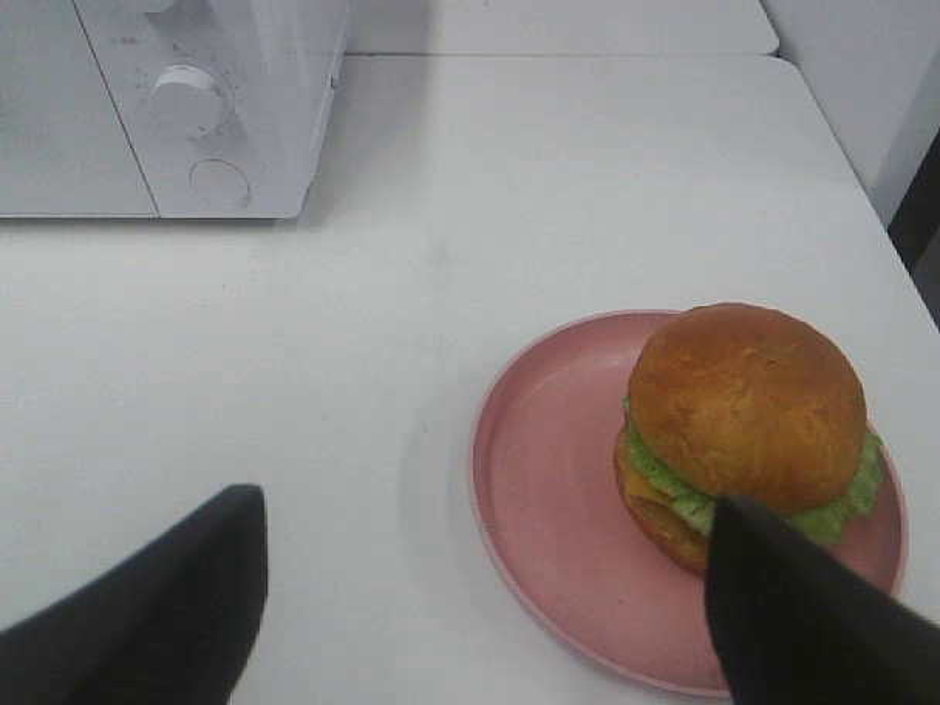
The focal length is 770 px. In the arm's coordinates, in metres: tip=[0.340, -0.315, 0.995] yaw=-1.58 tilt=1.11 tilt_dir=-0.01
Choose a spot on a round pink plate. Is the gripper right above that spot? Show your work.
Round pink plate: at (541, 449)
Where the gripper would land: below the image
Gap right in the image ≈ 0.032 m
Gap up in the image ≈ 0.176 m
Image right, in the arm's axes = (cos(yaw), sin(yaw)) = (cos(-1.58), sin(-1.58)) = (-0.009, -1.000)
Image up, in the arm's axes = (-sin(yaw), cos(yaw)) = (1.000, -0.009)
Move = gap right × image right + gap up × image up = 0.032 × (-0.009, -1.000) + 0.176 × (1.000, -0.009) = (0.176, -0.034) m
Goal = tip + move = (0.340, -0.315) + (0.176, -0.034) = (0.516, -0.349) m
Length of the move = √(0.176² + (-0.034)²) = 0.179 m
Lined up (within 0.02 m)? 0.179 ≥ 0.02, so no
